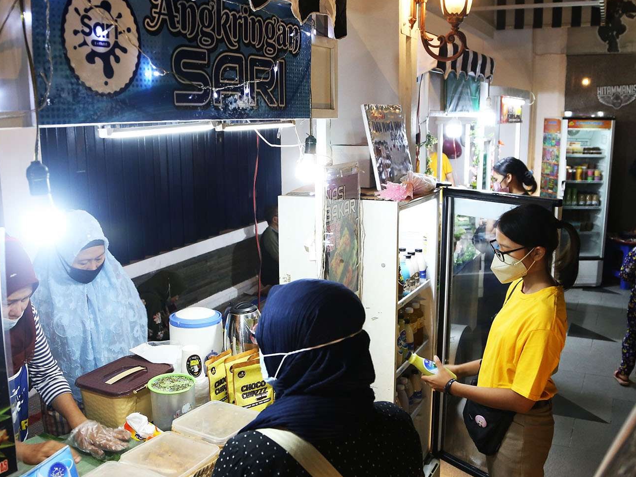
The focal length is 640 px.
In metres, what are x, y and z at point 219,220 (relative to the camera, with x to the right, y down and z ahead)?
(-0.93, -0.17, 5.91)

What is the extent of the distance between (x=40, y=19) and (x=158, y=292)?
9.96 ft

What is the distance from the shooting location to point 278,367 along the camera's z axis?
2030mm

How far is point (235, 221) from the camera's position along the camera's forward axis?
6192 millimetres

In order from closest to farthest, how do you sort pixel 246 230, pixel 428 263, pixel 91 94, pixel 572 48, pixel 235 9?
pixel 91 94, pixel 235 9, pixel 428 263, pixel 246 230, pixel 572 48

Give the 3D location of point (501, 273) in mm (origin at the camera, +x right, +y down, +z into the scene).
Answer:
(1007, 192, 3584)

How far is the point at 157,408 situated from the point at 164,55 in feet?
5.29

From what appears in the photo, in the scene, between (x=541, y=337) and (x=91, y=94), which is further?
(x=541, y=337)

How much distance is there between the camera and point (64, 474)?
2.01 m

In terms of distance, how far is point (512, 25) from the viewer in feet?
36.6

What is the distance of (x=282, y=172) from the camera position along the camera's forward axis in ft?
22.5

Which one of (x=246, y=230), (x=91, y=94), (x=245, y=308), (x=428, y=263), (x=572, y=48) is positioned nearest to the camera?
(x=91, y=94)

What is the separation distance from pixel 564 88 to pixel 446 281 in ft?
26.9

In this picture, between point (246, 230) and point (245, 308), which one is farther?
point (246, 230)

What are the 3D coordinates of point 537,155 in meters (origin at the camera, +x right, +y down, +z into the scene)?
(4.22, -1.60, 12.65)

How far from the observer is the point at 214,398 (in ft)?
10.5

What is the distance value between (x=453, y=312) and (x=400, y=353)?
2.51 ft

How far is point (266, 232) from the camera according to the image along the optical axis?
20.7 feet

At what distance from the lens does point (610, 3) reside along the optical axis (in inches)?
437

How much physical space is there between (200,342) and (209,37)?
174 centimetres

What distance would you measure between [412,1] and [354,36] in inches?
23.9

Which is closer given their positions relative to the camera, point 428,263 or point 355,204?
point 355,204

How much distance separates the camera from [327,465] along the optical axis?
1878 mm
